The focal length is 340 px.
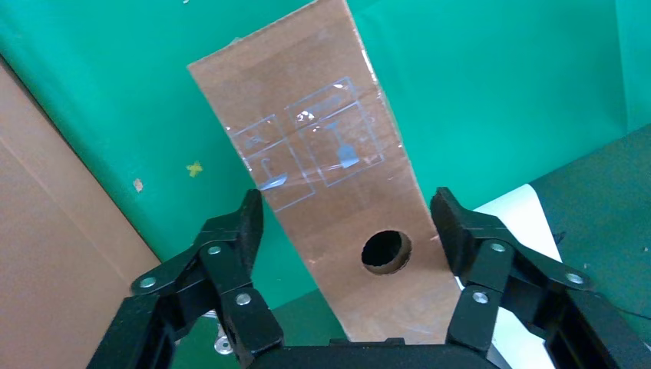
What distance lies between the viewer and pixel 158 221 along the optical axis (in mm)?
355

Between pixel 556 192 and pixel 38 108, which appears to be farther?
pixel 556 192

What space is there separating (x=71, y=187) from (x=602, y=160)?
1.905 feet

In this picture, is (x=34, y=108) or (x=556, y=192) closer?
(x=34, y=108)

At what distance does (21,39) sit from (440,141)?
39.6 cm

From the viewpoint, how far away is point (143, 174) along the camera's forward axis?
1.095 ft

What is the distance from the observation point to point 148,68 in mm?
299

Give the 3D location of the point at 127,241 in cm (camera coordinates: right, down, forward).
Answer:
(-20.1, 5.4, 33.5)

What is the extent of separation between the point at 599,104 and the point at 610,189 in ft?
0.403

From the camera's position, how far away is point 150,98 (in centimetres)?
30.9

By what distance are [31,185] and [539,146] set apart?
1.631 ft

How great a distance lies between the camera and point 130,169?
12.98 inches

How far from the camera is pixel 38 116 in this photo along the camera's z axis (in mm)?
291

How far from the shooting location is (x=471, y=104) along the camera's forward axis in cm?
35.7

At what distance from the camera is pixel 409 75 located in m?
0.335

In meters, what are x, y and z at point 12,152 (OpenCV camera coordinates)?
(-0.238, -0.027, 0.252)

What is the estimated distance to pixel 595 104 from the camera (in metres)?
0.378

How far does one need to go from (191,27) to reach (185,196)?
163 millimetres

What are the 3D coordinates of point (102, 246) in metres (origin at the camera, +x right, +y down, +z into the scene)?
(-0.203, 0.053, 0.301)

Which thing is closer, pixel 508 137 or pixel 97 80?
pixel 97 80

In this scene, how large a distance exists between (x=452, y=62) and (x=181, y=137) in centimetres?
28.1
